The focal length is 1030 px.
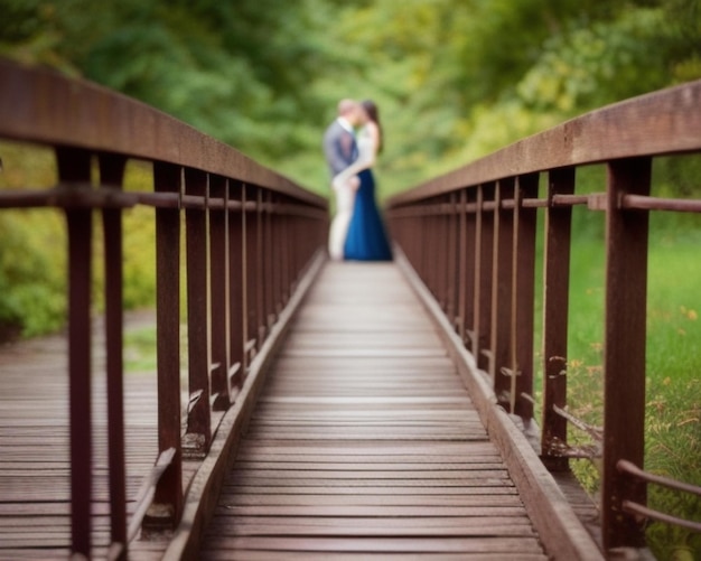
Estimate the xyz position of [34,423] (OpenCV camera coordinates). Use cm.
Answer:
(-152, 69, 497)

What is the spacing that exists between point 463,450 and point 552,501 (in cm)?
126

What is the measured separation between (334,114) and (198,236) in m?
26.7

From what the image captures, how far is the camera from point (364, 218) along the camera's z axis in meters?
15.9

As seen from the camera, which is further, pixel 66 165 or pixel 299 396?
pixel 299 396

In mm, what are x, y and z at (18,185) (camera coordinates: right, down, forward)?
(-4426, -1269, 13797)

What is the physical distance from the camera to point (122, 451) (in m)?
2.70

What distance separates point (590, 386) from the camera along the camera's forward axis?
15.4ft

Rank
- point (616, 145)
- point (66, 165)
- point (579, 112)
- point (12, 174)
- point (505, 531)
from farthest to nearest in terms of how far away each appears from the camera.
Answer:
point (579, 112) > point (12, 174) > point (505, 531) > point (616, 145) > point (66, 165)

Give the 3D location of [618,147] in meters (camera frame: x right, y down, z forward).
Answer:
(0.72, -0.36, 2.78)

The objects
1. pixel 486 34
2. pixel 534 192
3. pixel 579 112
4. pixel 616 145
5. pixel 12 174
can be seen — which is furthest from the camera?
pixel 486 34

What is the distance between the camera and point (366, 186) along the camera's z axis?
619 inches

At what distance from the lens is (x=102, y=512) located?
347 cm

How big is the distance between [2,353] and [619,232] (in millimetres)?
6264

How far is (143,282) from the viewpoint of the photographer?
11445 millimetres

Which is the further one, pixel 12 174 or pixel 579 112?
pixel 579 112

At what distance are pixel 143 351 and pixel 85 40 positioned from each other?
16.2 m

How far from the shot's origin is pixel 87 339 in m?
2.32

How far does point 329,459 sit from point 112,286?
2.07 metres

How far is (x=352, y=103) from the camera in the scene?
13.5 m

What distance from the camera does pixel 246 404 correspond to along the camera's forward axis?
16.2 ft

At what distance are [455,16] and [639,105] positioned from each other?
32.2m
